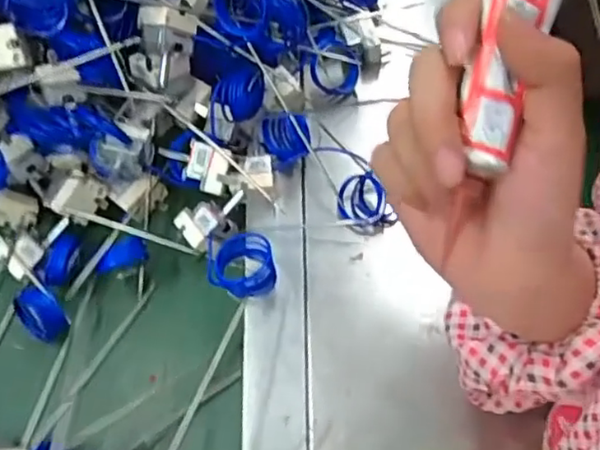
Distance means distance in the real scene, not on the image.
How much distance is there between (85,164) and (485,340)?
0.38 m

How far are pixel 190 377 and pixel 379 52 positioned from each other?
0.32m

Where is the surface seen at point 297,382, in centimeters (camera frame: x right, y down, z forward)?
(0.0, 11.9, 47.0)

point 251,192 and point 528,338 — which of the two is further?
point 251,192

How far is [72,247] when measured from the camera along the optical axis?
0.52 m

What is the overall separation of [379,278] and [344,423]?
11.8 cm

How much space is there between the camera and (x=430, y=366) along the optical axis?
47.9cm

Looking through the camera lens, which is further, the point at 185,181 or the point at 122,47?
the point at 185,181

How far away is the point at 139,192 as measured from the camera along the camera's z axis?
53.5cm

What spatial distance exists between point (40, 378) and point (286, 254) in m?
0.25

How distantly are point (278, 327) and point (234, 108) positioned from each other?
178mm

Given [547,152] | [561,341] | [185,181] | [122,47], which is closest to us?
[547,152]

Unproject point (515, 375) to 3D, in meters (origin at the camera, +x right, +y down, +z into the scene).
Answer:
(0.106, 0.074, 0.289)

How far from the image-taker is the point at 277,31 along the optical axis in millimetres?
513

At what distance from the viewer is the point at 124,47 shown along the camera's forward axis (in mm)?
463

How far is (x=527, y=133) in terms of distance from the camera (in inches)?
8.47

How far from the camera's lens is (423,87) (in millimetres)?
216

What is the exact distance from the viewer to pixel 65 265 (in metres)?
0.51

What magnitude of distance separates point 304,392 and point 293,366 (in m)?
0.02

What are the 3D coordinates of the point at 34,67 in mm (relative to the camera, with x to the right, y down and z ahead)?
(-190, -115, 500)

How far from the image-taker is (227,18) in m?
0.48

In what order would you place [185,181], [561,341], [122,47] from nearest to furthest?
[561,341] → [122,47] → [185,181]

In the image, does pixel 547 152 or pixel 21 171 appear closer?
pixel 547 152
